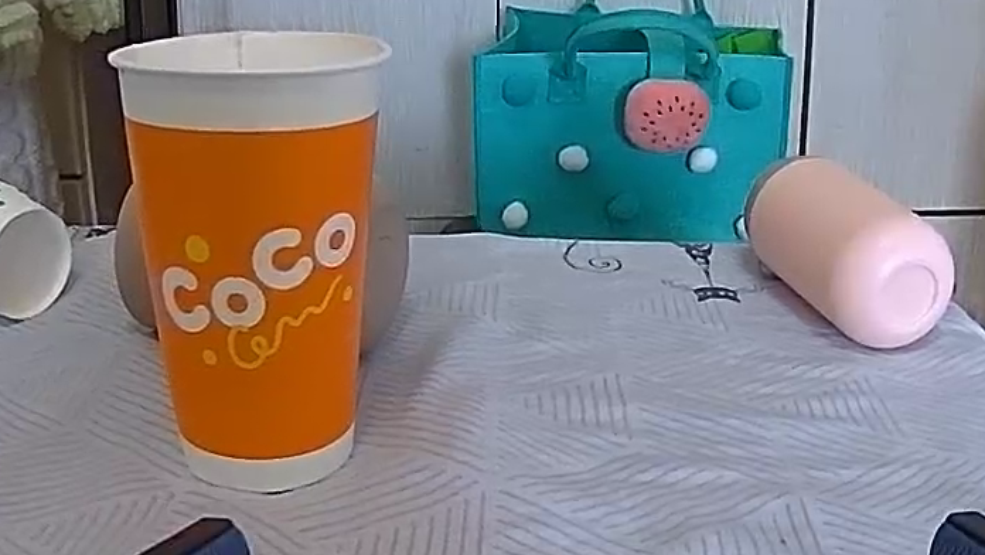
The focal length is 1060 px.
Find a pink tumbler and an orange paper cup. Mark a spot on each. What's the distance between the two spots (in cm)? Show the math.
Pink tumbler: at (844, 242), depth ≈ 43.5 cm
Orange paper cup: at (255, 135), depth ≈ 27.2 cm
Gap across the image ≈ 20.0 cm
Depth gap = 43.5 - 27.2 = 16.3 cm
Total distance = √(gap across the image² + depth gap²) = √(20.0² + 16.3²) = 25.8 cm
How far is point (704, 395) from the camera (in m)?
0.396
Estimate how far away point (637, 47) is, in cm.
101.1
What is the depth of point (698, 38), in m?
0.945
